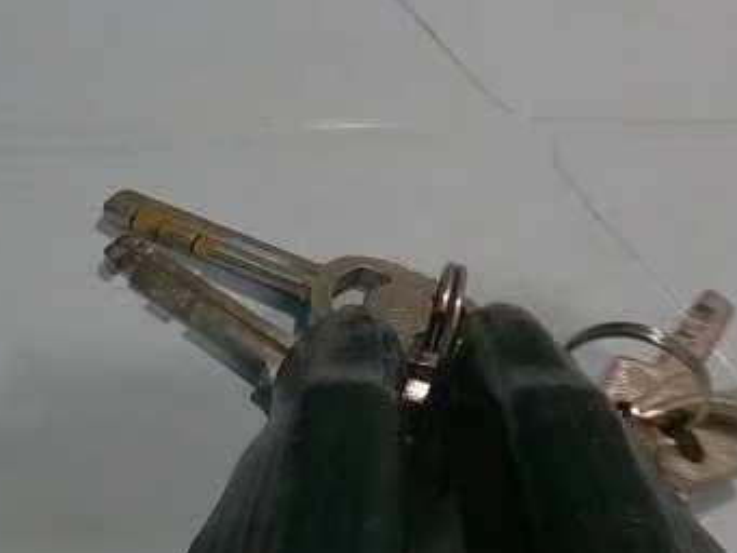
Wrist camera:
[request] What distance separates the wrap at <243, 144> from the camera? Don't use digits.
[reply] can't see any wrap
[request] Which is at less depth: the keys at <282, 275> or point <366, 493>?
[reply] point <366, 493>
